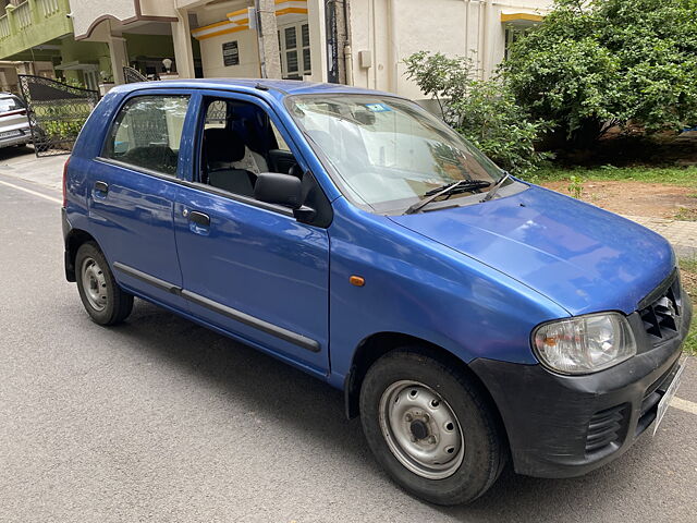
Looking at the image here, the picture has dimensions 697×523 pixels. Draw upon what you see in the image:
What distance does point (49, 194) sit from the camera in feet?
37.6

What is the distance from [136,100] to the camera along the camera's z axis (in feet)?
13.8

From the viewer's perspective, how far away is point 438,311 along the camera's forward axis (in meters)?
2.40

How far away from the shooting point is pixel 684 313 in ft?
9.27

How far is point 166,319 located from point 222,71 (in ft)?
42.5

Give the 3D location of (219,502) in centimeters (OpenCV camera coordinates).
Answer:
(-59, 110, 268)

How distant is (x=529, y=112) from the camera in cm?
1180

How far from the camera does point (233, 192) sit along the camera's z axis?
3473mm

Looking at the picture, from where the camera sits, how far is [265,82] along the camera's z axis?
3.64 meters

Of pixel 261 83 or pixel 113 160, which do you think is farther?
pixel 113 160

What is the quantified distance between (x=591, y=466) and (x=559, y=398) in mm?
355

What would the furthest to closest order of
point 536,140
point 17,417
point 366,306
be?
point 536,140 > point 17,417 > point 366,306

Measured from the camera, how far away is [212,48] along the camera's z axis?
16344 mm

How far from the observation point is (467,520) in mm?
2547

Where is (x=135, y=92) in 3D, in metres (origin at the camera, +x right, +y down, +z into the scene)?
(-1.52, -1.21, 4.21)

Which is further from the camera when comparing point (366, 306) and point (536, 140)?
point (536, 140)

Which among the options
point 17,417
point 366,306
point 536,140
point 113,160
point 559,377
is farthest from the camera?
point 536,140

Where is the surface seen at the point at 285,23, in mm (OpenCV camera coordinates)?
(-1552, -5897, 14586)

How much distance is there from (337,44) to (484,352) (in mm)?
10009

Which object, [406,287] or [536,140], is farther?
[536,140]

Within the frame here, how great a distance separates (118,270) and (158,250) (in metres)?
0.65

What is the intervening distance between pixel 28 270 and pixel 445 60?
9.02 meters

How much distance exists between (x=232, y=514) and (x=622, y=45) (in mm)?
12136
